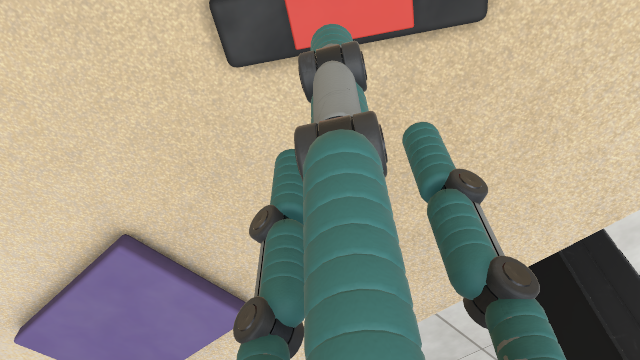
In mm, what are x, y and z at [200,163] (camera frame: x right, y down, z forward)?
(-101, -14, 373)

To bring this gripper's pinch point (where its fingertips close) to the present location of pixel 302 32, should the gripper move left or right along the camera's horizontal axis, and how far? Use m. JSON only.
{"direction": "left", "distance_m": 0.024}

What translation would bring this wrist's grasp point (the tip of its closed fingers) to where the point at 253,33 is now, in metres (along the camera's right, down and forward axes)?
(-0.056, -0.079, 0.117)

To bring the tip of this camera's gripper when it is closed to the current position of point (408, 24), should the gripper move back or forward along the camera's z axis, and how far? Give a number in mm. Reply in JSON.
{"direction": "forward", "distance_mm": 113}

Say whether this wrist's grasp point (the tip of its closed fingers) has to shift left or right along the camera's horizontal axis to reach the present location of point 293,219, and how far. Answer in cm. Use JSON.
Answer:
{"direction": "left", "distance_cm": 2.2}

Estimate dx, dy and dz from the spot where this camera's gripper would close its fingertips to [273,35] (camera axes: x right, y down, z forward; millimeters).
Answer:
(-43, -78, 118)

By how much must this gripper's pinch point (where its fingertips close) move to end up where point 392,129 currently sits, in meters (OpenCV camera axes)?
(0.047, -0.023, 0.182)

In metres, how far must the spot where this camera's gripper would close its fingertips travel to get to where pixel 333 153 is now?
0.095

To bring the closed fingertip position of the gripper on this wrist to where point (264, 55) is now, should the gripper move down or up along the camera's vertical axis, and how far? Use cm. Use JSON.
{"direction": "up", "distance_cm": 6.7}

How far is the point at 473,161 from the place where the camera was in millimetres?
379

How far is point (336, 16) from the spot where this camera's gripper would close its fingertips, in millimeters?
140

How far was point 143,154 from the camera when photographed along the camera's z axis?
1.200 ft

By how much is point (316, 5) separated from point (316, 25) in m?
0.013

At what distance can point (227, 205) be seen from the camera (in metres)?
0.403

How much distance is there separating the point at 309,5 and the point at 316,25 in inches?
0.53

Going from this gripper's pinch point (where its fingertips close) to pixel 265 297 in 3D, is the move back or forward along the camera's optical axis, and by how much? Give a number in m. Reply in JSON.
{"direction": "back", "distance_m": 0.039}

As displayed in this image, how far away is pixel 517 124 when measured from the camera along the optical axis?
357 mm

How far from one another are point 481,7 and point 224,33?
169 mm

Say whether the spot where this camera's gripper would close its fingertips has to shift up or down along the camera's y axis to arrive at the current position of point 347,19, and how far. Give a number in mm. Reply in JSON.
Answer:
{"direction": "up", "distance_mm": 86}

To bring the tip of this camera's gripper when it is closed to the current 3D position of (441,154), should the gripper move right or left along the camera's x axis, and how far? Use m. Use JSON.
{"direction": "right", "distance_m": 0.034}
